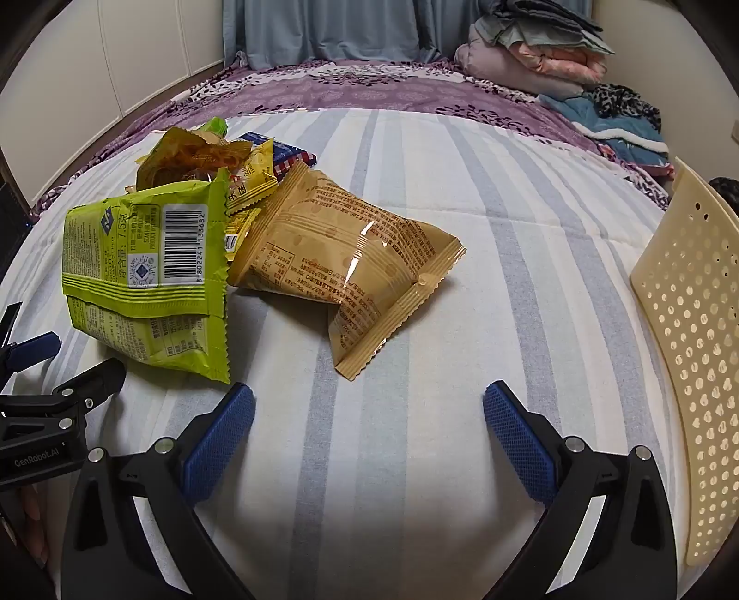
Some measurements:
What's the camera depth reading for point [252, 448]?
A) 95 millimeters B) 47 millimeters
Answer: A)
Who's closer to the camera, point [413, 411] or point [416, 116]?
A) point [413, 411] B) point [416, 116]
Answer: A)
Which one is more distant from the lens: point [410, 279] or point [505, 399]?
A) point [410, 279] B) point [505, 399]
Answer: A)
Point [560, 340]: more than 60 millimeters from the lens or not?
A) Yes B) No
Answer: A)
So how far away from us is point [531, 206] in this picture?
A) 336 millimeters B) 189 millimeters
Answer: B)
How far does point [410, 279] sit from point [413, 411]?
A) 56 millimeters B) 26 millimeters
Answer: A)
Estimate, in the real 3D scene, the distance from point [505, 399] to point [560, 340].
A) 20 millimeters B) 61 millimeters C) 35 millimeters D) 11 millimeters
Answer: B)
